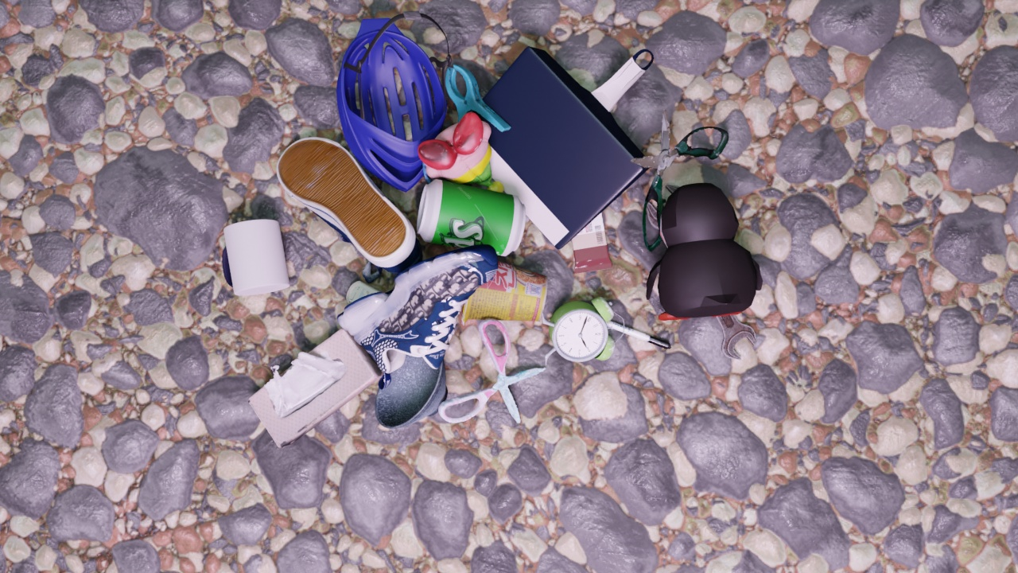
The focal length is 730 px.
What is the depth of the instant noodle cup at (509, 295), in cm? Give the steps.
Edges: (465, 304), (544, 303)
True size ≈ 11.3 cm
Apparent size = √((544 − 465)² + (304 − 303)²) = 79 px
Depth = focal length × true size / apparent size = 730 × 11.3 / 79 = 104.4 cm
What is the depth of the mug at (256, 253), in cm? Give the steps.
Edges: (255, 219), (255, 295)
True size ≈ 11.2 cm
Apparent size = 295 − 219 = 76 px
Depth = focal length × true size / apparent size = 730 × 11.2 / 76 = 107.6 cm
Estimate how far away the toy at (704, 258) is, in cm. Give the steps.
Edges: (704, 182), (704, 317)
True size ≈ 18.1 cm
Apparent size = 317 − 182 = 135 px
Depth = focal length × true size / apparent size = 730 × 18.1 / 135 = 97.9 cm
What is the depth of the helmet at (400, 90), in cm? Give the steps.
Edges: (412, 11), (403, 191)
True size ≈ 24.8 cm
Apparent size = √((412 − 403)² + (191 − 11)²) = 180 px
Depth = focal length × true size / apparent size = 730 × 24.8 / 180 = 100.6 cm
